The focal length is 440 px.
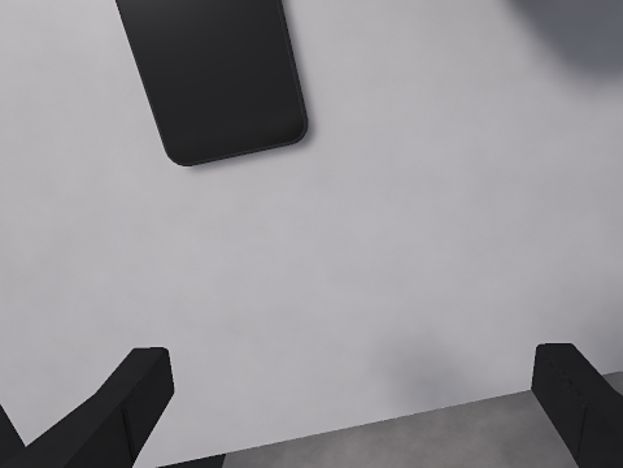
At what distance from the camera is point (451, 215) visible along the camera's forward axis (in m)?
0.250

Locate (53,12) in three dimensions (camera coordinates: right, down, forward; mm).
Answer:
(-126, -109, 227)

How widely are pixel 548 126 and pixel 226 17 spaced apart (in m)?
0.175

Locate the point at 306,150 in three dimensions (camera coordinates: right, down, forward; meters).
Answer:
(-0.002, -0.045, 0.242)

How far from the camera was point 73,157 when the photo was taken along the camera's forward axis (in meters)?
0.250

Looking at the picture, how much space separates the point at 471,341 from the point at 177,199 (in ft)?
0.649

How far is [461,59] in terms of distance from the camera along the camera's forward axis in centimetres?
22.3

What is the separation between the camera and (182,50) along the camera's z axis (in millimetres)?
221

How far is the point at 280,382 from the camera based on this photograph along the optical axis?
0.291 meters

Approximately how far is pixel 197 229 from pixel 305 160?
74mm

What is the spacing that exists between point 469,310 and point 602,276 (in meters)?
0.082

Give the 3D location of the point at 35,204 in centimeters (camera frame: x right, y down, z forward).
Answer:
(-15.4, -1.6, 25.9)

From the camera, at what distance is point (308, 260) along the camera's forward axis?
0.861 feet

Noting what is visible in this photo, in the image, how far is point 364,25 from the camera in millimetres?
221

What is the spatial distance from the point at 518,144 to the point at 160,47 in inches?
7.54

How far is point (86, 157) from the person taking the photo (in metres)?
0.249

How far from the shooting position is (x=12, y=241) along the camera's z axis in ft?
0.876
